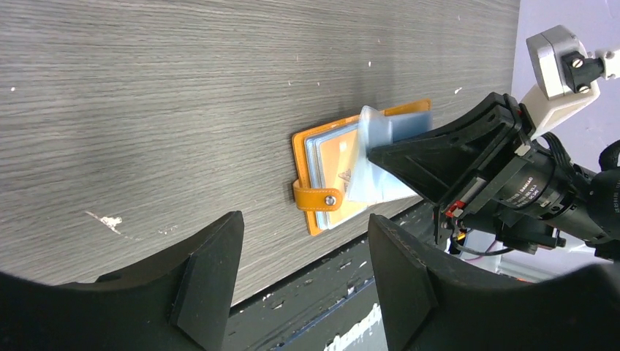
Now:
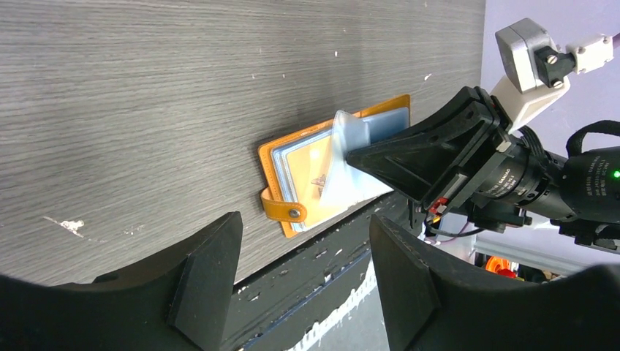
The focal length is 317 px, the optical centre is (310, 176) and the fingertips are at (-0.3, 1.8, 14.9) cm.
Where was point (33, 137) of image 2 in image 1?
[82, 133]
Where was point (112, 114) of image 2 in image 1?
[156, 114]
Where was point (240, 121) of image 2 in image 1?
[275, 126]
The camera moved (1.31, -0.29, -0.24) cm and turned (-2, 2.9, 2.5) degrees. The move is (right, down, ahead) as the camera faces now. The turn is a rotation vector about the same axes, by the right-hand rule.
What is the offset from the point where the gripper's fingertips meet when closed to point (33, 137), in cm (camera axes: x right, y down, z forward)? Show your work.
In image 1: (82, 133)
Lens distortion: small
Without the rotation = (82, 133) rotated by (2, -2.9, -2.5) degrees = (53, 131)
Disparity in x = 53 - 33 = 20 px
Pixels from centre = 53 - 310 = -257 px
Depth = (focal length × move right - pixels from centre × move ahead) / disparity = (317 × 1.31 - (-257) × (-0.24)) / 20 = (415.27 - 61.68) / 20 = 353.59 / 20 = 17.7 cm
Right of the camera ≈ -15.7 cm
Down from the camera ≈ -2.2 cm
From the fingertips = (right, down, depth) - fingertips = (-15.7, -2.2, 17.7) - (-0.3, 1.8, 14.9) = (-15.4, -4.0, 2.8) cm
Between the fingers? no
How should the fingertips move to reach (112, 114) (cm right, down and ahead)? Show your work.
In image 1: (156, 114)
Lens distortion: small
Without the rotation = (156, 114) rotated by (2, -2.9, -2.5) degrees = (132, 108)
Disparity in x = 132 - 112 = 20 px
Pixels from centre = 132 - 310 = -178 px
Depth = (focal length × move right - pixels from centre × move ahead) / disparity = (317 × 1.31 - (-178) × (-0.24)) / 20 = (415.27 - 42.72) / 20 = 372.55 / 20 = 18.6 cm
Right of the camera = (x - centre x) × depth / focal length = (112 - 310) × 18.6 / 317 = -11.6 cm
Down from the camera = (y - centre y) × depth / focal length = (114 - 176) × 18.6 / 317 = -3.6 cm
From the fingertips = (right, down, depth) - fingertips = (-11.6, -3.6, 18.6) - (-0.3, 1.8, 14.9) = (-11.3, -5.4, 3.7) cm
Between the fingers? no
